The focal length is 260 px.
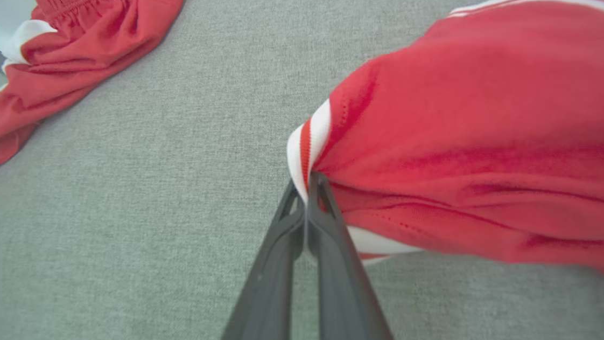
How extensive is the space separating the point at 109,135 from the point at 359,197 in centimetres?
16.2

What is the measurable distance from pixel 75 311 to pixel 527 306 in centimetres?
21.0

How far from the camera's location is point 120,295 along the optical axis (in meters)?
0.128

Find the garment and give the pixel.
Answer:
(486, 145)

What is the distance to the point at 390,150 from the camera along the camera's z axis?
11.3cm

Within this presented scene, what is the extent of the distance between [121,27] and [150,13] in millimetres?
23

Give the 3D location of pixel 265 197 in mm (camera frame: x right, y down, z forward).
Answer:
(-18, 14, 130)

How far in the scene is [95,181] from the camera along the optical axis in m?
0.155

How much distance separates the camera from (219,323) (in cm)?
11.5

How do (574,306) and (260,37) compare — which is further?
(260,37)

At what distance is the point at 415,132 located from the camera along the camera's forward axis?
0.109 m

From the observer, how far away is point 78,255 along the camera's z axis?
140 mm

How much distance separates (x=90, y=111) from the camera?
18.0cm

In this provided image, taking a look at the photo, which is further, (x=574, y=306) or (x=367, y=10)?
(x=367, y=10)

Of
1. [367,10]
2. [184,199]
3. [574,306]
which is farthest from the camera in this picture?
[367,10]

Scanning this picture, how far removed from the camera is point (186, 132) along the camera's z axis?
15.4cm

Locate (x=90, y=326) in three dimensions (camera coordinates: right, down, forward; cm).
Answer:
(-10.7, 7.9, 12.6)

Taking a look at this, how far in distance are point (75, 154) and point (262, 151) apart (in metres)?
0.131
